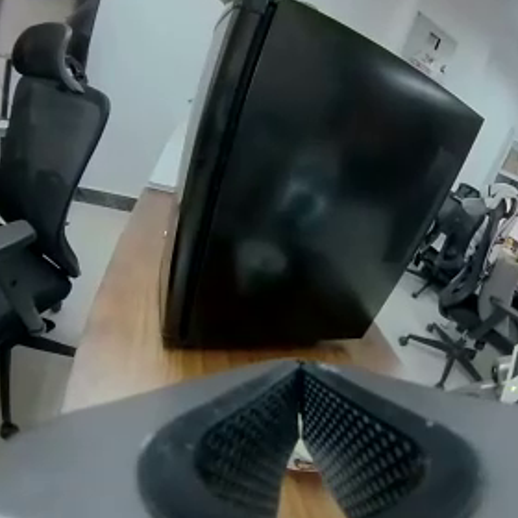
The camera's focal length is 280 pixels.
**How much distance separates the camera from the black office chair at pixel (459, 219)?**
214.5 cm.

